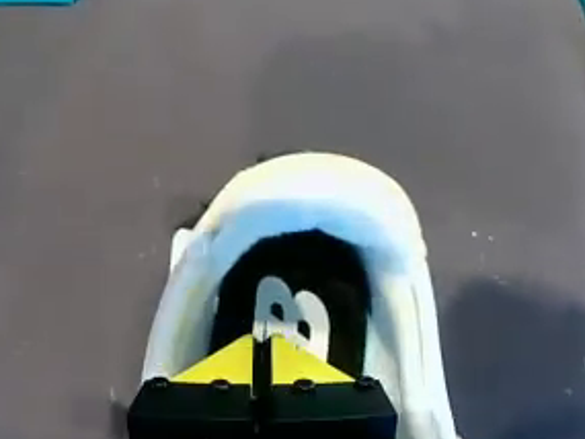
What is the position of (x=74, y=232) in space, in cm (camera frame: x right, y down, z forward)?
(-10.4, 0.8, 19.0)

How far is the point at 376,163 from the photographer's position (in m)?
0.224

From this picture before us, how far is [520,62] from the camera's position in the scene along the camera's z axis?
26.3cm

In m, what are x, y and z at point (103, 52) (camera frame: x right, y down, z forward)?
(-0.107, -0.094, 0.215)

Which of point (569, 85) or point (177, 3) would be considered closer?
point (177, 3)

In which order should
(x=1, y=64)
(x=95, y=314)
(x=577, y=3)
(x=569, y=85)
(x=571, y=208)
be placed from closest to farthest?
(x=95, y=314) < (x=1, y=64) < (x=571, y=208) < (x=569, y=85) < (x=577, y=3)

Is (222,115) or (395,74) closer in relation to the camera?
(222,115)

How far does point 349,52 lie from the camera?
23.9 cm

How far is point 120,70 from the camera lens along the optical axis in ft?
0.702

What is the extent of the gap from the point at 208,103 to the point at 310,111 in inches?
2.15

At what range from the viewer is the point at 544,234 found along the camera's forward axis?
0.759 ft

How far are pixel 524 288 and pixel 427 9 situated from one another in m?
0.191

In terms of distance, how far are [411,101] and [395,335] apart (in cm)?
16.0

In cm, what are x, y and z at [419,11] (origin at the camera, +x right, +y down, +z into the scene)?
(8.8, -13.8, 25.8)

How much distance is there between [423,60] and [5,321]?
277 millimetres

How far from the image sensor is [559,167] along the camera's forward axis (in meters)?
0.246

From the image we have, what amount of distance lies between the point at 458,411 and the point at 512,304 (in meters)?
0.065

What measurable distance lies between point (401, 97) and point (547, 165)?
10.9 cm

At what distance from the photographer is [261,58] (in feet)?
0.751

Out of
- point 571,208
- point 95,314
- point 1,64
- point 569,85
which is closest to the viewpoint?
point 95,314

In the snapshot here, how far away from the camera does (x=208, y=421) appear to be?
0.245ft

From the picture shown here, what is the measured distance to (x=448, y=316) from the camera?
210 millimetres
